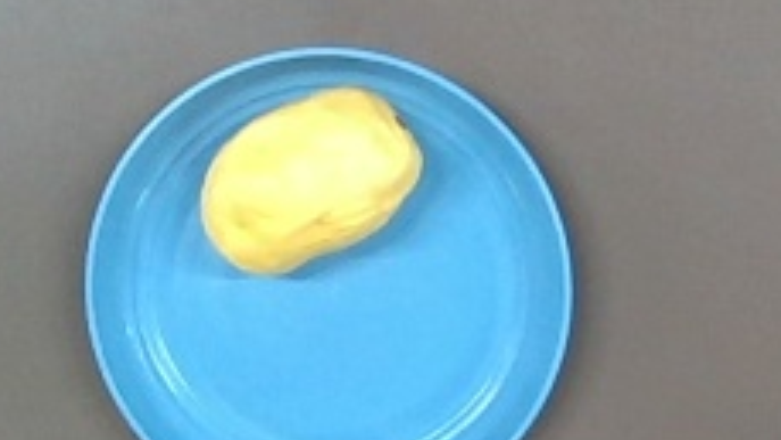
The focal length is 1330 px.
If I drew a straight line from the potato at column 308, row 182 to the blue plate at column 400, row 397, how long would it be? Around 10.6 cm.
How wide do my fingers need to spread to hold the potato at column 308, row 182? Around 6.1 cm.
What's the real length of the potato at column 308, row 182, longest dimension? Around 8.9 cm.
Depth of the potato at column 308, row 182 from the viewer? Around 51.0 cm.
